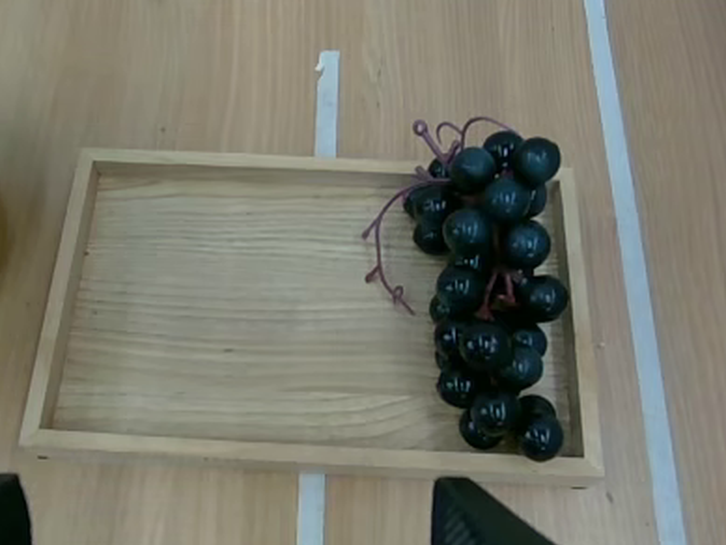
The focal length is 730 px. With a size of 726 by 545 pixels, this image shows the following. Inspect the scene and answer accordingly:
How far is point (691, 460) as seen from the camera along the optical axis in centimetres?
34.9

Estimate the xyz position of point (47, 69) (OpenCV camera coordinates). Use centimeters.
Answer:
(-19.1, -12.3, 43.0)

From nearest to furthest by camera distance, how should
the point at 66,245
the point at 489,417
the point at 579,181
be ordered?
the point at 489,417, the point at 66,245, the point at 579,181

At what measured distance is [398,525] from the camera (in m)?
0.329

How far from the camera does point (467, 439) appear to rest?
0.326m

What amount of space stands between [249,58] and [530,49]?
17.0 centimetres

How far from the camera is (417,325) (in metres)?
0.362

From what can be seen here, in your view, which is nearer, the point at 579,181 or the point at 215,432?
the point at 215,432

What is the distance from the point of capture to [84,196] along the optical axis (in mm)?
367

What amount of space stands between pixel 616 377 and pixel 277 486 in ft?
0.574

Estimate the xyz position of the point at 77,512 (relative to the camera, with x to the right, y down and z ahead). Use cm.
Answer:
(-13.3, 11.2, 32.3)

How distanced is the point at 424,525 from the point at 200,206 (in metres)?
0.198

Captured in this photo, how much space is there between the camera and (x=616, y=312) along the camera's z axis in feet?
1.245

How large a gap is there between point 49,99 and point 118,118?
0.148 feet

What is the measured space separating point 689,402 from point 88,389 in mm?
293

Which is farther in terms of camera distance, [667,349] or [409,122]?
[409,122]

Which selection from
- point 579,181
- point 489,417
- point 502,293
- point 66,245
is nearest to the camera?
point 489,417

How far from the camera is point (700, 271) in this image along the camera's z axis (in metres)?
0.392

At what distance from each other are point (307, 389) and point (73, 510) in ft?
0.403

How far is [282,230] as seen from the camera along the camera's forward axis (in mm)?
381

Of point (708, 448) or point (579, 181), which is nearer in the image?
point (708, 448)

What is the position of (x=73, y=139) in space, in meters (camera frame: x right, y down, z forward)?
(-0.167, -0.077, 0.409)

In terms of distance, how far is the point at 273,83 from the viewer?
1.418 feet
